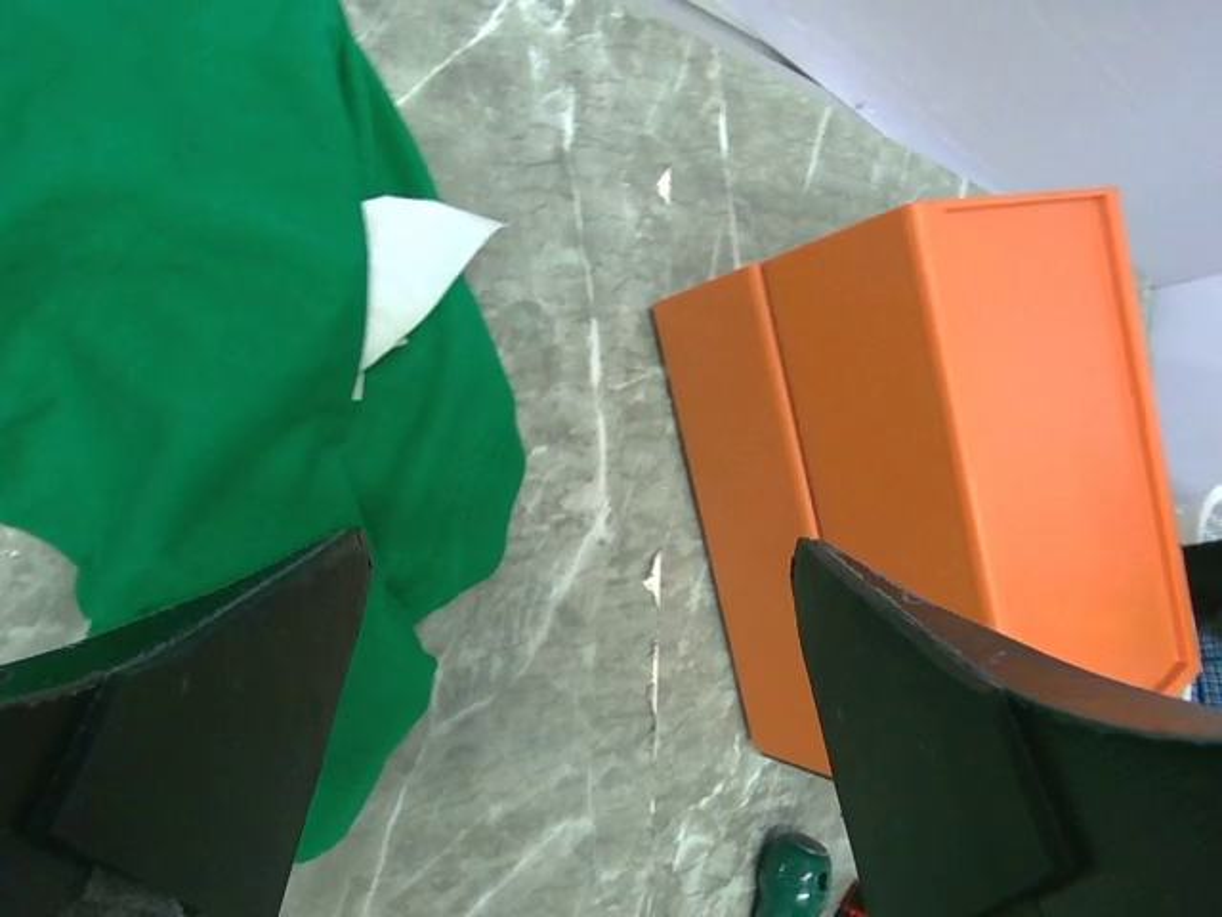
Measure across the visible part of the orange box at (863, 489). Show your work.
Real size ≈ 21.0 cm
Edge pixels: (703, 525), (1156, 424)
Apparent size = √((1156 − 703)² + (525 − 424)²) = 464 px
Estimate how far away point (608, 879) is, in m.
0.333
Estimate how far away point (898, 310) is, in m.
0.256
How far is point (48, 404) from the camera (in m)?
0.205
